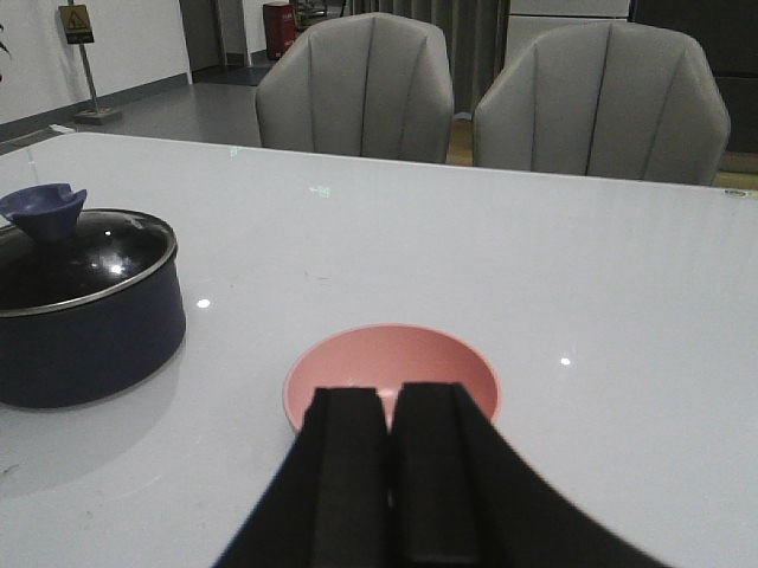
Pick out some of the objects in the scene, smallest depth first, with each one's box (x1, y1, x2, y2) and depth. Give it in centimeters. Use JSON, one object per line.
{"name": "dark blue cooking pot", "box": [0, 183, 186, 408], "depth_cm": 40.1}
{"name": "small blue bowl", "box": [0, 183, 86, 243], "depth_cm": 41.9}
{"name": "pink plate", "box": [284, 324, 500, 430], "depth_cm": 42.9}
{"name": "gray chair", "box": [474, 22, 730, 185], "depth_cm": 122.8}
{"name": "gray chair", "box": [256, 13, 454, 162], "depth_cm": 139.2}

